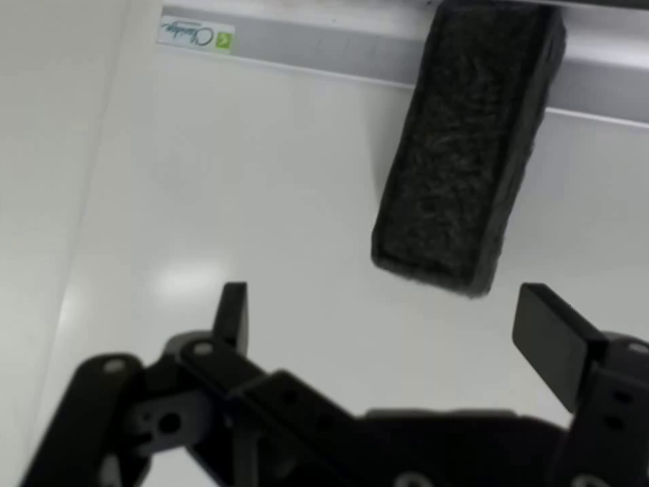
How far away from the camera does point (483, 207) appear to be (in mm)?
200

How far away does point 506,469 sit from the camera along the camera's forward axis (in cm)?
8.5

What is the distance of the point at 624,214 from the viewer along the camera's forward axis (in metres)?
0.232

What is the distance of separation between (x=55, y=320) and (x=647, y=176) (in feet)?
1.099

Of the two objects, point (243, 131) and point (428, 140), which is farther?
point (243, 131)

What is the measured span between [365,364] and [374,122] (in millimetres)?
124

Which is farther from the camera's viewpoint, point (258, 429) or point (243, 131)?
point (243, 131)

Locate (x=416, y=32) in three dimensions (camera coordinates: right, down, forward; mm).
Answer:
(45, -104, 248)

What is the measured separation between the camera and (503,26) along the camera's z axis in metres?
0.204

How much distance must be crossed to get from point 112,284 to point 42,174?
0.297 feet

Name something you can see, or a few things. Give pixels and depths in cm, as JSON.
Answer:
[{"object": "duster holder", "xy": [322, 49], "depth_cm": 26.3}]

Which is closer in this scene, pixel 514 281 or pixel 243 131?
pixel 514 281

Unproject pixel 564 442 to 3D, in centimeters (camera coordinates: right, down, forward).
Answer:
(3.7, 3.1, 8.0)

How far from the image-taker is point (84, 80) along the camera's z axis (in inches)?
12.07

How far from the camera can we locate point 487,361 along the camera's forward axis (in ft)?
0.793

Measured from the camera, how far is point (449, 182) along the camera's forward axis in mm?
205

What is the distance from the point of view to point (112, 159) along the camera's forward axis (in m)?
0.299

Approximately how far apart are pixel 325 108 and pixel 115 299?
17.0 centimetres
